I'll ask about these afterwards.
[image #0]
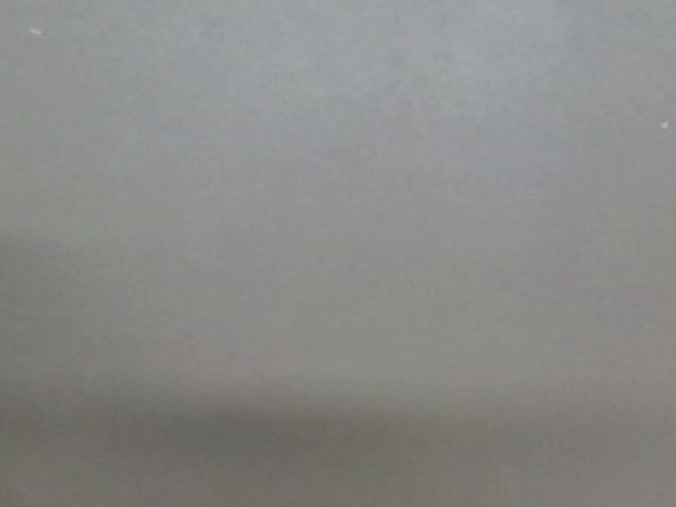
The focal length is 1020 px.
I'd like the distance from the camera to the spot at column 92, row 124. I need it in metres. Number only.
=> 0.555
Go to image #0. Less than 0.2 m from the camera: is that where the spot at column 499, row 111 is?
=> No.
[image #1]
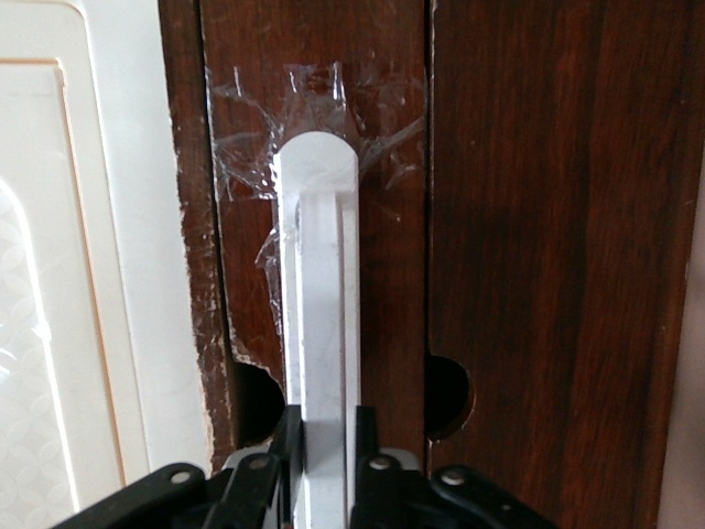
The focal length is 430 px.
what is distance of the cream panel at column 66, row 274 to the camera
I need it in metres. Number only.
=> 0.170
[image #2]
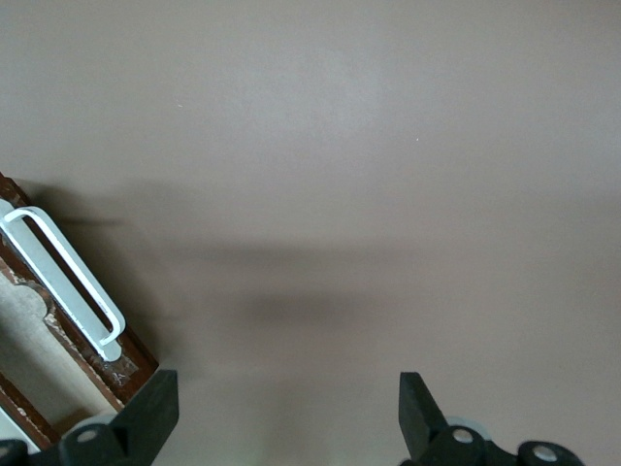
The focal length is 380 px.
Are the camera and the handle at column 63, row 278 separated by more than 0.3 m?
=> Yes.
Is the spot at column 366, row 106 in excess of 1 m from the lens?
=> No.
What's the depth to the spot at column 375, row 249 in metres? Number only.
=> 0.567
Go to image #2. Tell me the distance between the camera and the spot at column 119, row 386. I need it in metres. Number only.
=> 0.428
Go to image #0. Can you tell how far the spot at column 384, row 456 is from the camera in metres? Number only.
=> 0.567
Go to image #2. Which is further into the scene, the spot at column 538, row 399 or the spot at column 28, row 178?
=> spot at column 538, row 399
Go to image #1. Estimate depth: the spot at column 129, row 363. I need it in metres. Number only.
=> 0.180
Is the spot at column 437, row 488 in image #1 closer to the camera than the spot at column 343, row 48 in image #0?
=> Yes.
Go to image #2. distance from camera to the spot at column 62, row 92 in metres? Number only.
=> 0.510
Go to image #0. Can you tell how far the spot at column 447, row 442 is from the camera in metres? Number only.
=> 0.564
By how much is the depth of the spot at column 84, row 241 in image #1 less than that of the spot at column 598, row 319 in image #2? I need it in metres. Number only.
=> 0.424
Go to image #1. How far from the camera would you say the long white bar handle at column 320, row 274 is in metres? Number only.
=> 0.131
